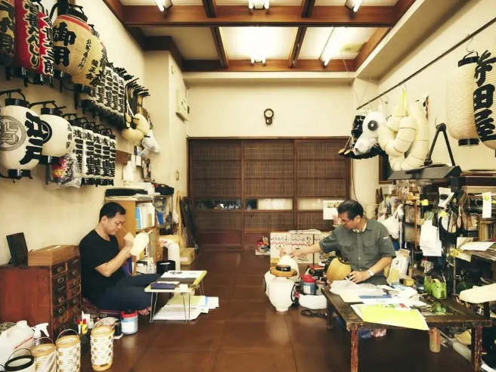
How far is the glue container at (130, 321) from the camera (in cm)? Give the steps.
Edge pixels: (129, 312), (129, 334)
Real size ≈ 20.0 cm
Size in the image = 334 − 312 = 22 px
Focal length ≈ 340 px
Distance from the camera = focal length × real size ÷ size in the image = 340 × 20.0 ÷ 22 = 309.1 cm
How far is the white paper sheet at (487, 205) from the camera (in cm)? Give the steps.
Edge pixels: (486, 192), (487, 218)
Real size ≈ 22.2 cm
Size in the image = √((487 − 486)² + (218 − 192)²) = 26 px
Distance from the camera = focal length × real size ÷ size in the image = 340 × 22.2 ÷ 26 = 290.3 cm
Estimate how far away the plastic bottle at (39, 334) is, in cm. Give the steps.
Edge pixels: (36, 324), (40, 344)
Real size ≈ 13.6 cm
Size in the image = √((40 − 36)² + (344 − 324)²) = 20 px
Distance from the camera = focal length × real size ÷ size in the image = 340 × 13.6 ÷ 20 = 231.2 cm
